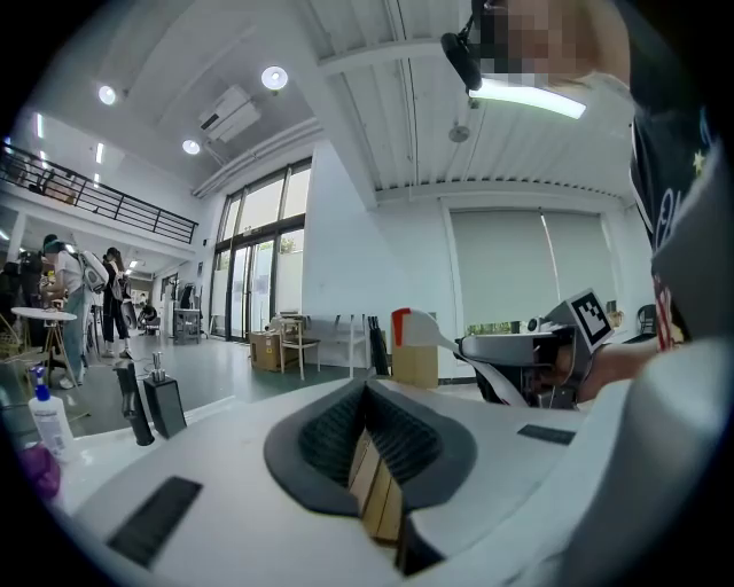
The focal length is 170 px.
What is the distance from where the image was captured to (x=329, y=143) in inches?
119.85

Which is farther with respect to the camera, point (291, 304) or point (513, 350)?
point (291, 304)

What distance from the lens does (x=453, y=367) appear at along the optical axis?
78.87 inches

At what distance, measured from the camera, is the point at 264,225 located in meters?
3.515

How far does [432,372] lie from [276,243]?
3679mm

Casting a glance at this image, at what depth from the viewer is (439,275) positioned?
221.8 cm

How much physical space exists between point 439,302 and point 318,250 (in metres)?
2.003

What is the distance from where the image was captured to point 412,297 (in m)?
2.272

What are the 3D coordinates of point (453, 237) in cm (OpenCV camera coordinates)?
(125.2, -70.1, 221.3)

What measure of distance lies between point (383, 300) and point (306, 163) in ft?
12.704

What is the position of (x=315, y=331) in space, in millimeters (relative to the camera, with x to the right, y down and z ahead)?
(-633, 581, 2192)

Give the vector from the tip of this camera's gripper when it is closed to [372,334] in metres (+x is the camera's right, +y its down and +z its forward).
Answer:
(0.098, 0.556, 2.108)

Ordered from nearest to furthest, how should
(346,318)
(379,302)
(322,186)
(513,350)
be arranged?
(513,350) → (346,318) → (379,302) → (322,186)

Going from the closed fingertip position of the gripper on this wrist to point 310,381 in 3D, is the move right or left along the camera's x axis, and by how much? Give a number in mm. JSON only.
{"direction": "left", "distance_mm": 594}

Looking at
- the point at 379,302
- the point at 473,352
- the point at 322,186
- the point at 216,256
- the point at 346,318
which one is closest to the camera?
the point at 473,352

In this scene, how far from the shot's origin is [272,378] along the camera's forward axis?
5.544ft

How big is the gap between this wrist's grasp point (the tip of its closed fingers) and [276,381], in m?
2.053

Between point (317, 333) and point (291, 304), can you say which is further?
point (291, 304)

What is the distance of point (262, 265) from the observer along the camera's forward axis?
3.501 meters

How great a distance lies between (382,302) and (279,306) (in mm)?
2135

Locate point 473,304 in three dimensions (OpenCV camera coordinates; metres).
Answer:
(1.487, 0.226, 2.126)

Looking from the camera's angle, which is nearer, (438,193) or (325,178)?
(438,193)

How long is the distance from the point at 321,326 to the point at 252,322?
7.441 feet

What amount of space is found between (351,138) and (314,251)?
1.767 metres

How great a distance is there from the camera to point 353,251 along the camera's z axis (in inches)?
101.01

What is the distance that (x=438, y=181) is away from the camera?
2.224 meters

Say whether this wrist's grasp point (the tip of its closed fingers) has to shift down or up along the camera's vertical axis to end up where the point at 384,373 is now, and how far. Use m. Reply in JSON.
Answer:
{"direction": "down", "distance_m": 1.048}
